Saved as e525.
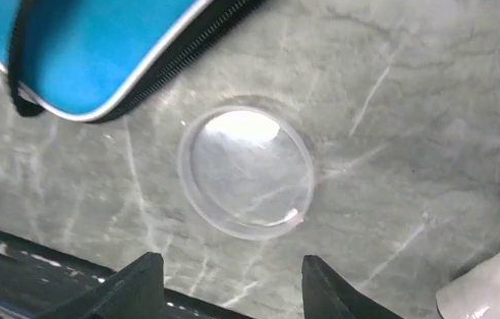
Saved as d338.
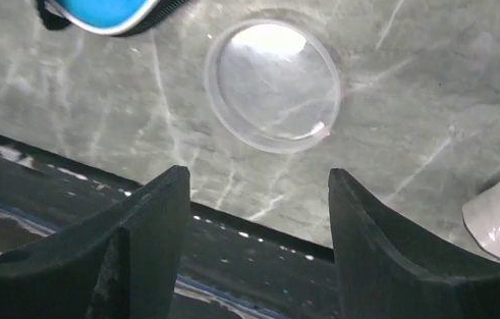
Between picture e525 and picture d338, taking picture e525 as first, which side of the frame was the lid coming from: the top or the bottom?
the bottom
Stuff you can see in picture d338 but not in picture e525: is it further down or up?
down
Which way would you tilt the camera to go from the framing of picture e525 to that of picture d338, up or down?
down
